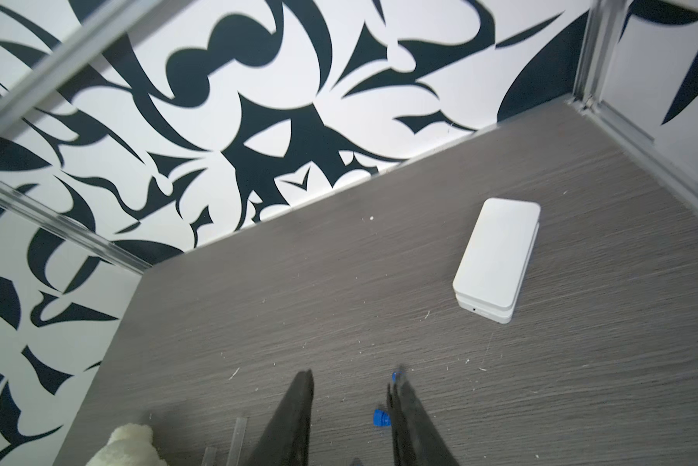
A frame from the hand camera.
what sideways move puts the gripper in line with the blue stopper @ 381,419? It comes to 2.5 cm to the right.
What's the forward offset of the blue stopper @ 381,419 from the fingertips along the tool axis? About 12.7 cm, forward only.
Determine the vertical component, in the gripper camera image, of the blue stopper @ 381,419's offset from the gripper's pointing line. Go 23.9 cm down.
